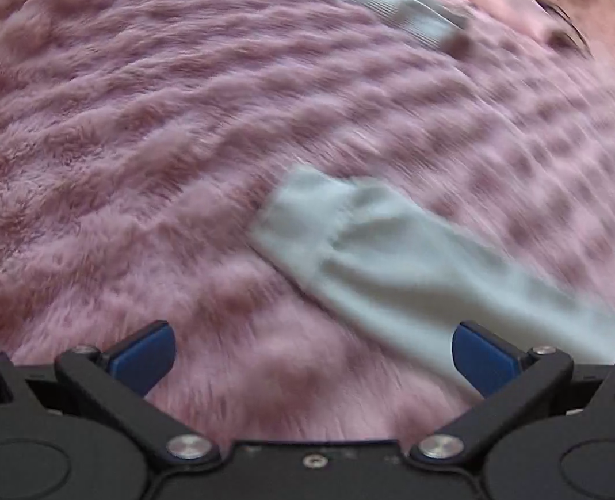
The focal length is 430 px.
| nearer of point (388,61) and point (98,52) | Point (98,52). |
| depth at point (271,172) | 36.1 centimetres. |
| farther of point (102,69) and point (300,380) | Point (102,69). |
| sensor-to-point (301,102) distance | 43.0 centimetres. |
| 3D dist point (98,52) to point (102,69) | 3.3 centimetres. |
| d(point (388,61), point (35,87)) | 42.9 centimetres. |
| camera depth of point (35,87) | 34.2 centimetres. |
